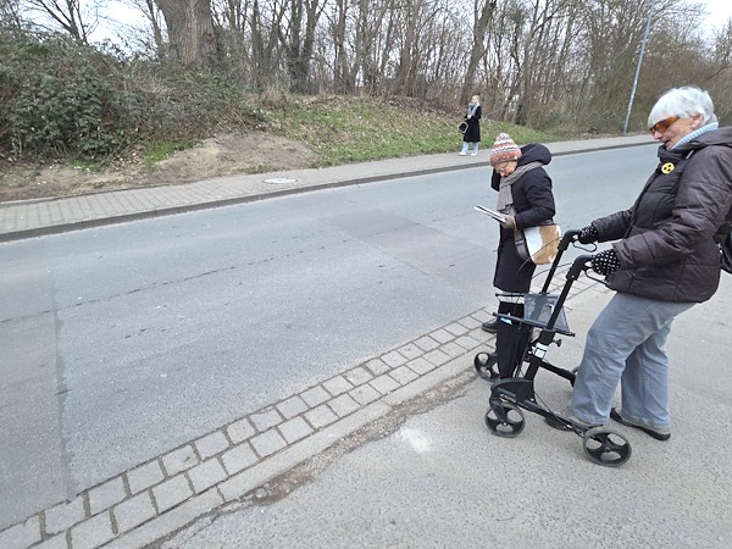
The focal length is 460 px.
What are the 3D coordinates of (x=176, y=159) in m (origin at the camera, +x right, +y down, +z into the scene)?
(-4.46, -2.70, 10.62)

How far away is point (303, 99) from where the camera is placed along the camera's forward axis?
643 inches

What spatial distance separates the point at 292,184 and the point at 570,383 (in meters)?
7.60

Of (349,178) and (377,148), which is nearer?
(349,178)

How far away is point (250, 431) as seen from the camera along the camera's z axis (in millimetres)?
2799

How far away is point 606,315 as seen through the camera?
2.55 meters

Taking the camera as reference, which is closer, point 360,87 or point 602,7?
point 360,87

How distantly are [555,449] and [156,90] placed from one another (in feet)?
40.9

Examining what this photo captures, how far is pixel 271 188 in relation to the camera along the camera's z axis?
30.7 feet

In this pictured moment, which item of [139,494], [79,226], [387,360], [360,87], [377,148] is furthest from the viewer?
[360,87]

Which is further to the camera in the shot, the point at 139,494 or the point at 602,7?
the point at 602,7

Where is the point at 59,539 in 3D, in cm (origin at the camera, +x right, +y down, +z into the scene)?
(-144, 124, 210)

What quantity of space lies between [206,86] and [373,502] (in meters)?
13.0

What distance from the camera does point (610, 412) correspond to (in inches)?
114

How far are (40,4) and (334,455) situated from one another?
2672 centimetres

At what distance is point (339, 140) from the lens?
14.2m

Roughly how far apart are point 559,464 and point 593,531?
16.7 inches

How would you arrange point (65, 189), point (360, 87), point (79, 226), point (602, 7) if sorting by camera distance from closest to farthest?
point (79, 226) → point (65, 189) → point (360, 87) → point (602, 7)

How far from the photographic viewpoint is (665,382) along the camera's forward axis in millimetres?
2721

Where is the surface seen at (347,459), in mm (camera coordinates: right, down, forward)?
(-110, 1045, 2598)

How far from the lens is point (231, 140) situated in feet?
39.3

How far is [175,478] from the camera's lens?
2440mm

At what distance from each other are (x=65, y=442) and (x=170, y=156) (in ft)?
30.5
